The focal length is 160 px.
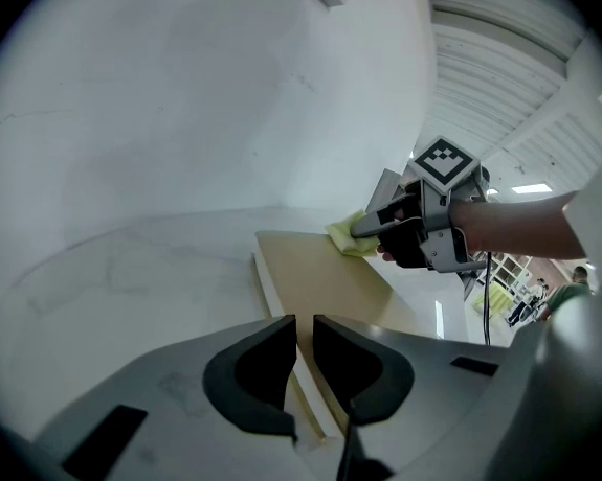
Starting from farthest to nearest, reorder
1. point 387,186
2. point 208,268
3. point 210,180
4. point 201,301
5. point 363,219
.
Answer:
1. point 387,186
2. point 210,180
3. point 363,219
4. point 208,268
5. point 201,301

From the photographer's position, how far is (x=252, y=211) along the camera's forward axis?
13.84 inches

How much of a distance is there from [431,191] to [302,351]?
0.663 feet

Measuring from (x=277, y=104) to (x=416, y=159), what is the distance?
0.911 feet

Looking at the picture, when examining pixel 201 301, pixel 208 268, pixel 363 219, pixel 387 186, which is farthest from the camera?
pixel 387 186

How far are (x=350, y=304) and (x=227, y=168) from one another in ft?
0.991

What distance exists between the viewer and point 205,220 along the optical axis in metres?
0.262

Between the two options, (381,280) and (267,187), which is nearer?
(381,280)

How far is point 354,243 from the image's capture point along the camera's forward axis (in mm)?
242

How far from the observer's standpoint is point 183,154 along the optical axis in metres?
0.200

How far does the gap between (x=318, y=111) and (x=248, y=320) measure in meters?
0.468

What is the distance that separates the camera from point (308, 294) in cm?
13.9

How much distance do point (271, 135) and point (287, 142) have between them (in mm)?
49

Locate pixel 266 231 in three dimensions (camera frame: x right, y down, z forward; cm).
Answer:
(-4.3, -1.1, 19.6)

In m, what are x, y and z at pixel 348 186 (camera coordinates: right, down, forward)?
(0.220, -0.252, 0.701)

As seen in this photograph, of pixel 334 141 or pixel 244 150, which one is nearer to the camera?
pixel 244 150

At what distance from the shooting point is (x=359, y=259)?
239 mm

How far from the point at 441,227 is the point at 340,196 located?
0.582 meters

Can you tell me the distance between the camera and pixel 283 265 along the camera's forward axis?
0.507ft

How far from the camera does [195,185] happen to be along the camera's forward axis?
24.2 cm

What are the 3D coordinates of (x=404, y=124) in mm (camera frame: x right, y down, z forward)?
(759, -847, 878)

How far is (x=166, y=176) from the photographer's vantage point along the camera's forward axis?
19.7 cm
